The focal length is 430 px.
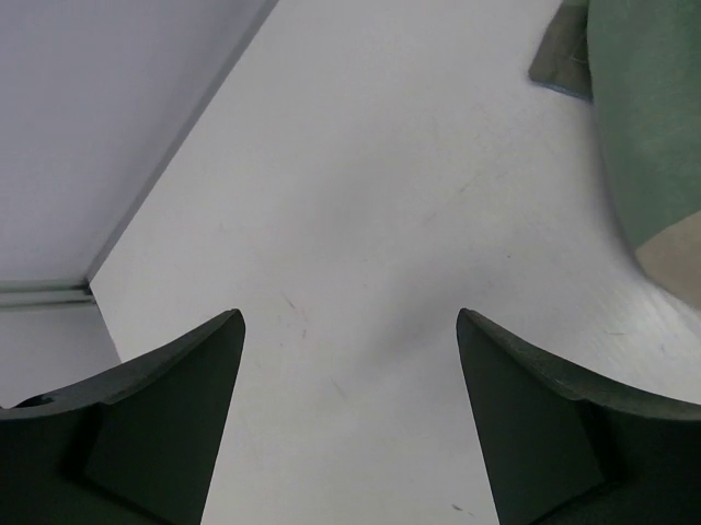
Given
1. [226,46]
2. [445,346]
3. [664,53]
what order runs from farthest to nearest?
1. [226,46]
2. [445,346]
3. [664,53]

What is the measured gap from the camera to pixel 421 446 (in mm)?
317

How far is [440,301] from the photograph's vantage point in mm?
309

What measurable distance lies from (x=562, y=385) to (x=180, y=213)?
45.8 cm

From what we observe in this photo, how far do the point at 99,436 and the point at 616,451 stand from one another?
0.077 m

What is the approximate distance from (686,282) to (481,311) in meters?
0.116

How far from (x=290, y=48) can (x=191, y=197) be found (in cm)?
18.5

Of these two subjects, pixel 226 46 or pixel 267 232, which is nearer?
pixel 267 232

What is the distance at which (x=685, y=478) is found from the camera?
2.06 inches

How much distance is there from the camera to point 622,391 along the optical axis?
0.257 ft

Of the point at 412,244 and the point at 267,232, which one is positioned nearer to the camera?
the point at 412,244

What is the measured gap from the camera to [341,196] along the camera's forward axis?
355 mm

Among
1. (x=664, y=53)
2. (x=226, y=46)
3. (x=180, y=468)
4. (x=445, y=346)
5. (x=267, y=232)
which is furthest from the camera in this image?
(x=226, y=46)

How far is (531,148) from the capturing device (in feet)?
0.900

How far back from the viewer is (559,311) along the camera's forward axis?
26.7 cm

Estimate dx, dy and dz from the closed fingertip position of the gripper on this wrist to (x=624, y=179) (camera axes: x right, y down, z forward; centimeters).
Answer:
(14.1, -6.3, 6.9)

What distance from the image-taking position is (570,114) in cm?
25.9

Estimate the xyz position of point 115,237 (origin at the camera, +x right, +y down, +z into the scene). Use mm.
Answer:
(-302, -40, 542)

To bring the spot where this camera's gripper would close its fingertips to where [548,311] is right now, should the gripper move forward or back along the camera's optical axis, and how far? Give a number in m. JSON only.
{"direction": "forward", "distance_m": 0.121}

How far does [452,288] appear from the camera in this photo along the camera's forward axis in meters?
0.304

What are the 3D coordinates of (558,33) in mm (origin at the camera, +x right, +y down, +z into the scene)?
(125, -144, 259)

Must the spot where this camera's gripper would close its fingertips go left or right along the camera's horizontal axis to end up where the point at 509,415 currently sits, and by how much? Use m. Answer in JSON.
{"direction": "right", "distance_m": 0.039}

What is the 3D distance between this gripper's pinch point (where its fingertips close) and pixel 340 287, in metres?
0.206

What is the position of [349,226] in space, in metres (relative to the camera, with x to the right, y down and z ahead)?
(-0.003, -0.035, 0.350)

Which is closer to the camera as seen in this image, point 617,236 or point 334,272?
point 617,236

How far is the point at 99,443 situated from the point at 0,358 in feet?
1.869

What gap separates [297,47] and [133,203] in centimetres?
28.6
